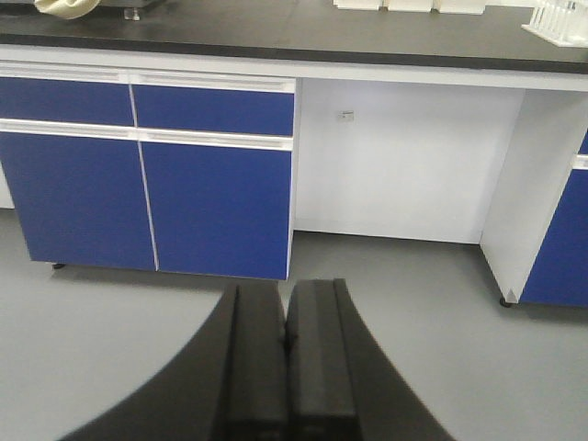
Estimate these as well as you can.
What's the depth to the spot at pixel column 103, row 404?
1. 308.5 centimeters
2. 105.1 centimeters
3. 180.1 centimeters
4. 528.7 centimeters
2.

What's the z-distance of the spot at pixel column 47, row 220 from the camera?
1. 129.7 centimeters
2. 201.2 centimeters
1.

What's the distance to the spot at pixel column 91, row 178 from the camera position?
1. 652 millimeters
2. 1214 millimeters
2.

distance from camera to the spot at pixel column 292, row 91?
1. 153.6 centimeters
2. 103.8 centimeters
2.

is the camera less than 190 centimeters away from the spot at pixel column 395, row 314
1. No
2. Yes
2.

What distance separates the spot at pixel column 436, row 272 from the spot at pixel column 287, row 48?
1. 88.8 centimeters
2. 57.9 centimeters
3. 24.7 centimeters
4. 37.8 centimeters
1.

